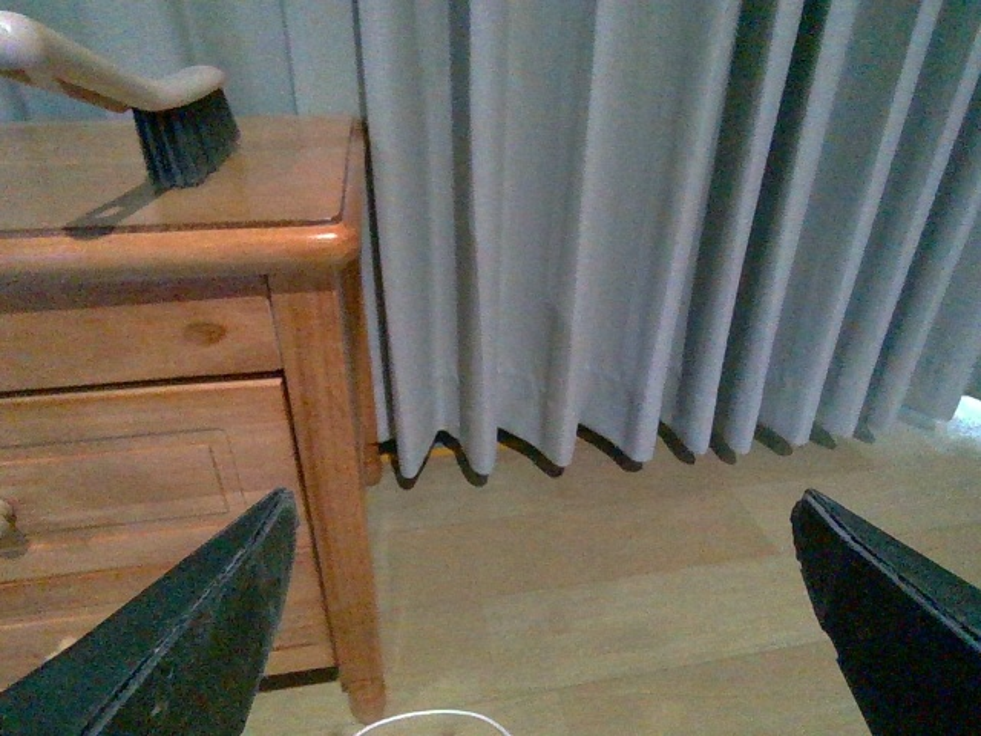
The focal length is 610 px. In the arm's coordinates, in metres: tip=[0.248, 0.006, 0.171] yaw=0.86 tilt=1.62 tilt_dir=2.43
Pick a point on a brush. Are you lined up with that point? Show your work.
Brush: pixel (181, 114)
Going straight down, the gripper lands: below the picture
Offset right in the picture ≈ -0.227 m
Offset up in the picture ≈ 0.381 m
Picture right, in the arm's axes = (cos(yaw), sin(yaw)) = (cos(0.86), sin(0.86)) = (0.652, 0.758)
Picture up, in the arm's axes = (-sin(yaw), cos(yaw)) = (-0.758, 0.652)
Move = offset right × picture right + offset up × picture up = -0.227 × (0.652, 0.758) + 0.381 × (-0.758, 0.652) = (-0.437, 0.076) m
Goal = tip + move = (0.248, 0.006) + (-0.437, 0.076) = (-0.189, 0.082) m
Length of the move = √((-0.437)² + 0.076²) = 0.444 m
Lined up (within 0.02 m)? 0.444 ≥ 0.02, so no
